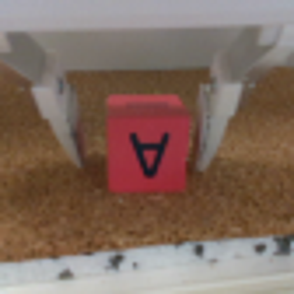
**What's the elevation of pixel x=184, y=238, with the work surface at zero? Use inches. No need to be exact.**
0 inches

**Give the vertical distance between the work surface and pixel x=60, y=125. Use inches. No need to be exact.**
1 inch

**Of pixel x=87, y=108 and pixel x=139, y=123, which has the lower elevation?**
Pixel x=87, y=108

